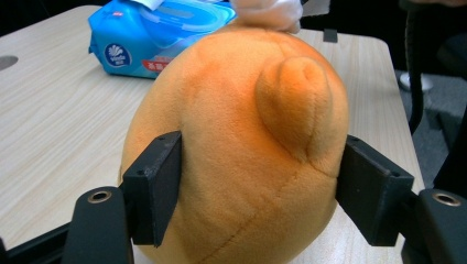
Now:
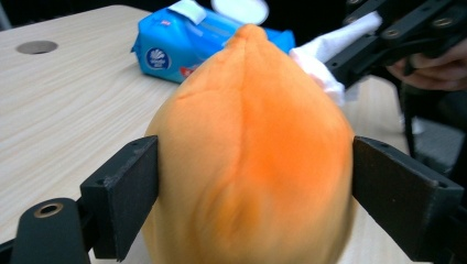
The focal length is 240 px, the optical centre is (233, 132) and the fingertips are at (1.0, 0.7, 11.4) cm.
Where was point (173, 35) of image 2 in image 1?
[127, 27]
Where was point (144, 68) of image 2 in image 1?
[107, 68]
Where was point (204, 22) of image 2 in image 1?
[162, 6]
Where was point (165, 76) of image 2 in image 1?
[131, 73]
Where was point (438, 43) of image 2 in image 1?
out of view
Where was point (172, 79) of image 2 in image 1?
[138, 75]
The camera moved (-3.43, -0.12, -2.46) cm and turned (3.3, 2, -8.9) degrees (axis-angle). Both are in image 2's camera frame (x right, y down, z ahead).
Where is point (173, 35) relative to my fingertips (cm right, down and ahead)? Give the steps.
Same point in image 1: (127, 27)
Lens distortion: small
With the camera's turn undone = (127, 27) rotated by (-3.3, -2, 8.9) degrees = (136, 26)
Parallax in x = 136 − 173 = -37 px
Pixels from centre = 136 − 233 = -97 px
Depth = (focal length × move right − pixels from centre × move ahead) / parallax = (240 × (-3.43) − (-97) × (-2.46)) / (-37) = (-823.2 − 238.62) / (-37) = -1061.82 / (-37) = 28.7 cm
Right of the camera = (x − centre x) × depth / focal length = (173 − 233) × 28.7 / 240 = -7.2 cm
Down from the camera = (y − centre y) × depth / focal length = (35 − 132) × 28.7 / 240 = -11.6 cm
Offset = (right, down, depth) − fingertips = (-7.2, -11.6, 28.7) − (1.0, 0.7, 11.4) = (-8.2, -12.3, 17.3) cm
Would closing now pinch that exact spot? no
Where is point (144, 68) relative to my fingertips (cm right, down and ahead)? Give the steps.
Same point in image 1: (107, 68)
Lens distortion: small
With the camera's turn undone = (107, 68) rotated by (-3.3, -2, 8.9) degrees = (109, 62)
Parallax in x = 109 − 144 = -35 px
Pixels from centre = 109 − 233 = -124 px
Depth = (focal length × move right − pixels from centre × move ahead) / parallax = (240 × (-3.43) − (-124) × (-2.46)) / (-35) = (-823.2 − 305.04) / (-35) = -1128.24 / (-35) = 32.2 cm
Right of the camera = (x − centre x) × depth / focal length = (144 − 233) × 32.2 / 240 = -11.9 cm
Down from the camera = (y − centre y) × depth / focal length = (68 − 132) × 32.2 / 240 = -8.6 cm
Offset = (right, down, depth) − fingertips = (-11.9, -8.6, 32.2) − (1.0, 0.7, 11.4) = (-12.9, -9.3, 20.8) cm
Would closing now pinch that exact spot? no
